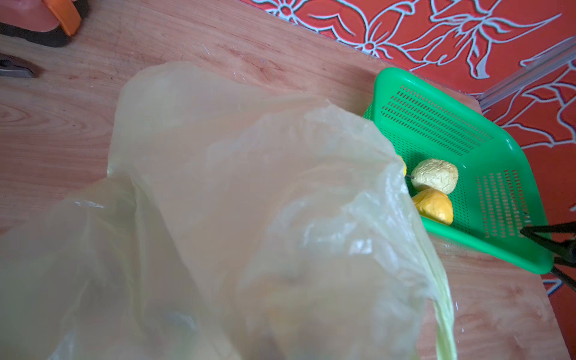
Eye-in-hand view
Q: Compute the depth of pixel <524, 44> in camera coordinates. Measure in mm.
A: Roughly 501 millimeters
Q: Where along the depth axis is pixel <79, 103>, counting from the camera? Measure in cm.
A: Roughly 26.2 centimeters
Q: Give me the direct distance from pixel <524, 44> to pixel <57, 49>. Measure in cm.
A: Roughly 93.9 centimeters
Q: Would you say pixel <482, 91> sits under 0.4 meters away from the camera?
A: No
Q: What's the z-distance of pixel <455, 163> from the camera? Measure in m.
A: Roughly 0.483 meters
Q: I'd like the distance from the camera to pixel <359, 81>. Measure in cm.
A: Roughly 47.0 centimeters
